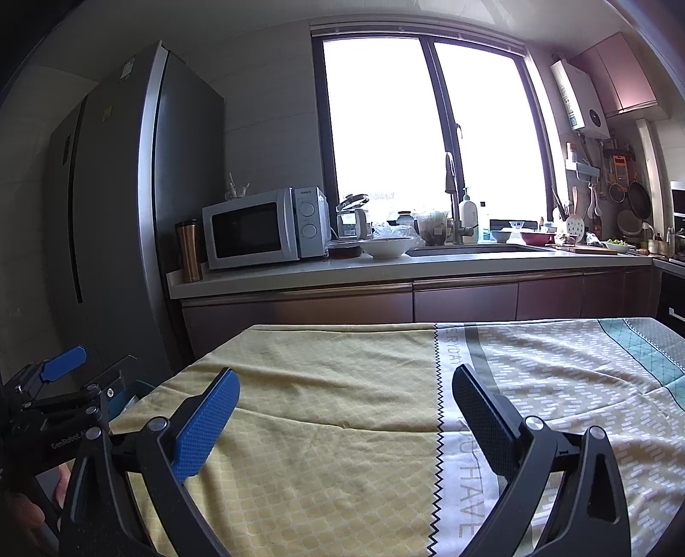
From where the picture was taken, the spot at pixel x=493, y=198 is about 124 cm away.
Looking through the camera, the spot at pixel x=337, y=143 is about 121 cm away.
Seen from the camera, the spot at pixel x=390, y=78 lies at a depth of 108 cm.
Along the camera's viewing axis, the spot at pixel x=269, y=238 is 84 cm out.
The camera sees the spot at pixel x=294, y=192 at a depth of 81 cm.
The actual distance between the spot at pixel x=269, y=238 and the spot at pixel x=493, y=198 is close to 122 cm.
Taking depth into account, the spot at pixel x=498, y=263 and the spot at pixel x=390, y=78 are 122 cm apart.
